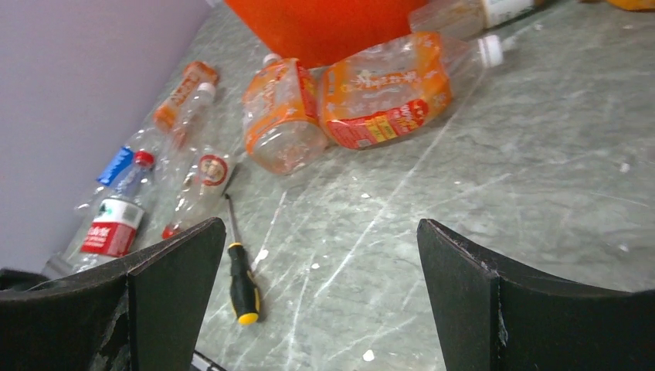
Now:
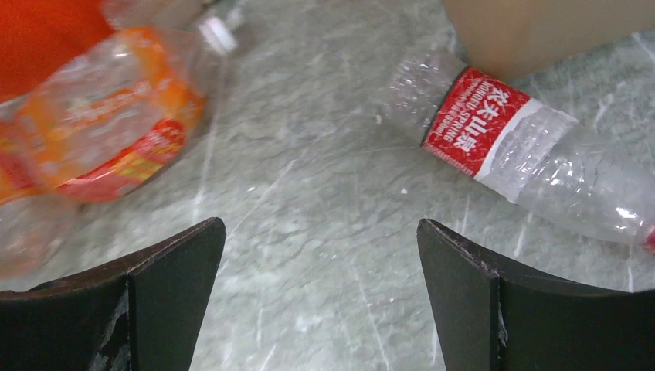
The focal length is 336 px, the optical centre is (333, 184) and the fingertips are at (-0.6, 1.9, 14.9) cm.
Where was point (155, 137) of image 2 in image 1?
[405, 110]
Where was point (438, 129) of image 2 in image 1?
out of view
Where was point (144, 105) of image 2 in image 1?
[407, 87]
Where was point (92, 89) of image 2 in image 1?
[377, 67]
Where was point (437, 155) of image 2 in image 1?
out of view
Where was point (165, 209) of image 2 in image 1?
[381, 170]
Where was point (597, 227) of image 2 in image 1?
out of view
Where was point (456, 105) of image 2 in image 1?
out of view
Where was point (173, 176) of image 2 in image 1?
[398, 149]
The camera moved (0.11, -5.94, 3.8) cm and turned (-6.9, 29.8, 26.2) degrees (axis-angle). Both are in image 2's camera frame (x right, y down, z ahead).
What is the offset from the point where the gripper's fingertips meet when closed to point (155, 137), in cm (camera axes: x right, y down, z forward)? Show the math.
Match in image 1: (405, 110)
Lens distortion: small
Corrected for the turn = (405, 110) rotated by (6.9, -29.8, -26.2) degrees = (176, 77)
Disparity in y = 77 - 137 = -60 px
Pixels from centre = 77 - 184 = -107 px
Depth = (focal length · move down - pixels from centre · move ahead) / disparity = (336 · (-5.94) - (-107) · 3.8) / (-60) = (-1995.84 - (-406.6)) / (-60) = -1589.24 / (-60) = 26.5 cm
Right of the camera ≈ -14.2 cm
Down from the camera ≈ -3.7 cm
From the fingertips = (right, down, depth) - fingertips = (-14.2, -3.7, 26.5) - (-0.6, 1.9, 14.9) = (-13.6, -5.6, 11.6) cm
If I closed now, would that point be between the fingertips? no
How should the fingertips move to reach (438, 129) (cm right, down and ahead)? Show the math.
Match in image 1: out of view, so can't triangulate
Depth by eye ≈ 24.1 cm
Right of the camera = (x - centre x) · depth / focal length = (438 - 333) · 24.1 / 336 = 7.5 cm
Down from the camera = (y - centre y) · depth / focal length = (129 - 184) · 24.1 / 336 = -3.9 cm
From the fingertips = (right, down, depth) - fingertips = (7.5, -3.9, 24.1) - (-0.6, 1.9, 14.9) = (8.1, -5.8, 9.2) cm
If I closed now, would that point be between the fingertips? no
